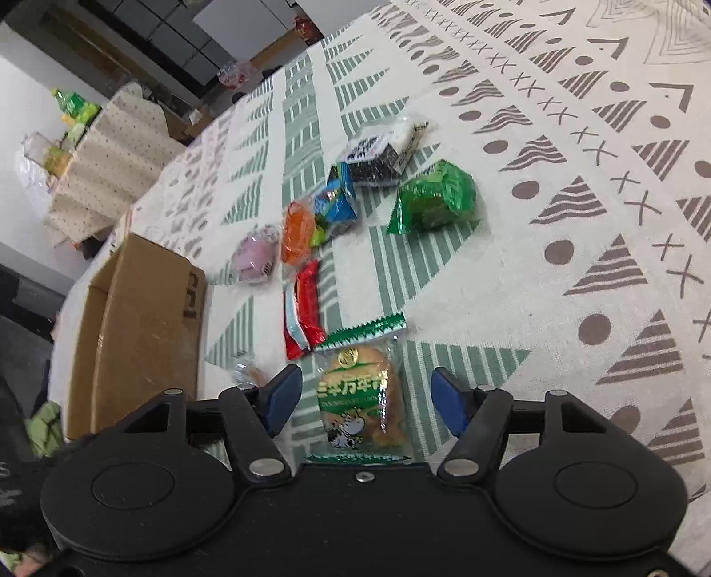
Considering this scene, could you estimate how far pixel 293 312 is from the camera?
8.52 inches

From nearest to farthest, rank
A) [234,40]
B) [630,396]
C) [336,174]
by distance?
1. [630,396]
2. [336,174]
3. [234,40]

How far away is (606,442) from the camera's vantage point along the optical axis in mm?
53

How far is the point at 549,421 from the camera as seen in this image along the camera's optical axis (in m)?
0.069

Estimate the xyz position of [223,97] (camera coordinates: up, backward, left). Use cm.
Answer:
(157.9, -217.5, 114.8)

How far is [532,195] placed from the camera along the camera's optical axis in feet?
0.566

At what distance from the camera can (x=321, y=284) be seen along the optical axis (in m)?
0.231

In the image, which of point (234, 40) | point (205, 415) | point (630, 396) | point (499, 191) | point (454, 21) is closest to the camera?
point (205, 415)

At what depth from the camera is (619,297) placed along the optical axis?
125mm

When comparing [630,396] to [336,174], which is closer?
[630,396]

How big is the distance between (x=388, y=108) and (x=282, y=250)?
0.560ft

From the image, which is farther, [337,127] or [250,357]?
[337,127]

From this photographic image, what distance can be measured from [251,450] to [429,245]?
0.163 metres

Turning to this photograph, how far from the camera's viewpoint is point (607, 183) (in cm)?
14.6

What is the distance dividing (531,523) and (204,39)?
350.9cm

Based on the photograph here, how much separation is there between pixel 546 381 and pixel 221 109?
101.90 inches

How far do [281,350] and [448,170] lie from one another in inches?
6.46

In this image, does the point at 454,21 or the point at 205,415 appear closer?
the point at 205,415

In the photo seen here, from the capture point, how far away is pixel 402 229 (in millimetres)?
187

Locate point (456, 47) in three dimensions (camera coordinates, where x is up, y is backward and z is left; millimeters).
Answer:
(256, -269, -96)

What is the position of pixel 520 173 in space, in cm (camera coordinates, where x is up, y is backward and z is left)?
(7.4, -18.2, -9.8)

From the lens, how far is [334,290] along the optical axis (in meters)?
0.223

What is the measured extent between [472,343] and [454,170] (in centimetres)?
10.0
